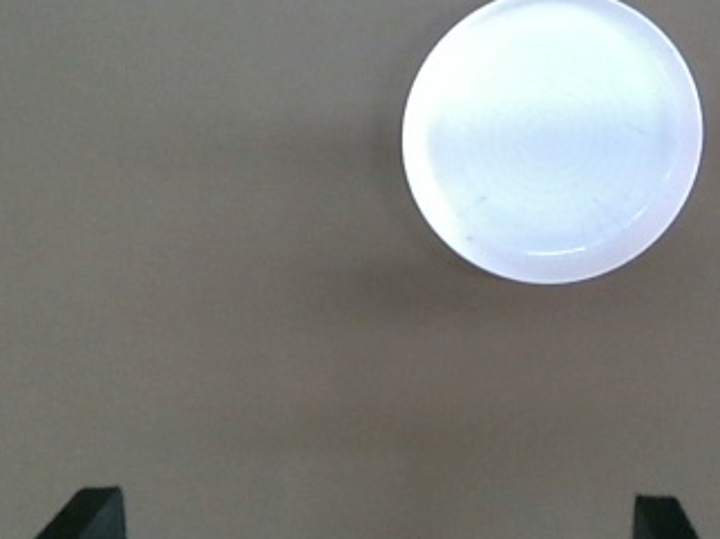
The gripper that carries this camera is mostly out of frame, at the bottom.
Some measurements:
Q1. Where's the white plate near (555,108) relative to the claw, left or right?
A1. right

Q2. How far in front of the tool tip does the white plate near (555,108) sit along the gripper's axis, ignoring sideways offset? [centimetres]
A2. 39.0 centimetres

